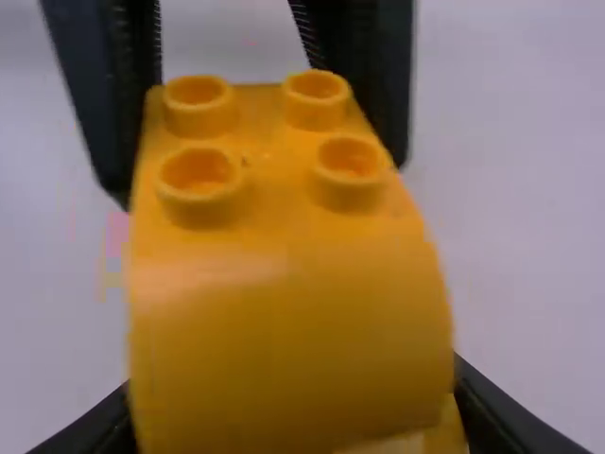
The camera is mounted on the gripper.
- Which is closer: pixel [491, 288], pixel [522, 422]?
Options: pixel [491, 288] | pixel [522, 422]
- pixel [522, 422]
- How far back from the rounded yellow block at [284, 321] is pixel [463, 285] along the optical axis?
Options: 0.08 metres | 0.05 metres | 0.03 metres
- 0.08 metres
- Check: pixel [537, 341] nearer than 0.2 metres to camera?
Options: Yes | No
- Yes
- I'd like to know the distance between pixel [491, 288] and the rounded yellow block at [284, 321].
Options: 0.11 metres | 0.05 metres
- 0.11 metres
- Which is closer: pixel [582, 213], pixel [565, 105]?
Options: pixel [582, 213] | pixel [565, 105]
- pixel [582, 213]
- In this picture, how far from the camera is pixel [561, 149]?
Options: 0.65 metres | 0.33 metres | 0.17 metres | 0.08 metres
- 0.17 metres
